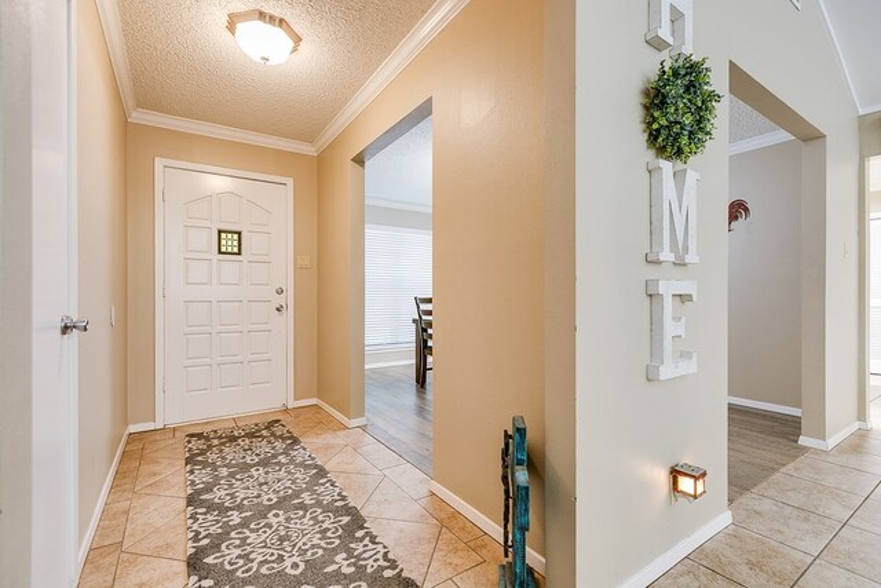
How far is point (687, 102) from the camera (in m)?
1.40
